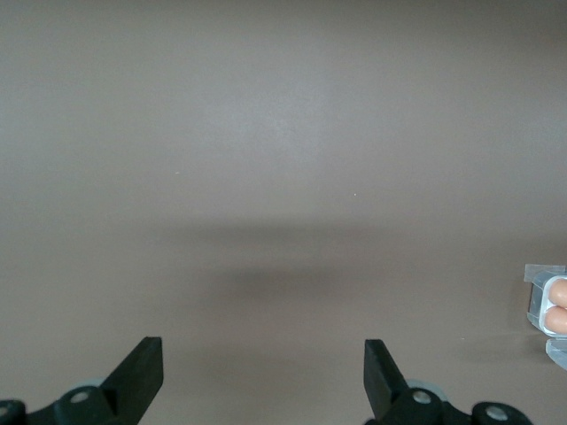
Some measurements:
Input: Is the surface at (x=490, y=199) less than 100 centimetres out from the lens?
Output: yes
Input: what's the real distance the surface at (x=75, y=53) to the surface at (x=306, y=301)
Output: 50.5 centimetres
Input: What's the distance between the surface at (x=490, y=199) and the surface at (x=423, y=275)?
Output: 15.8 centimetres
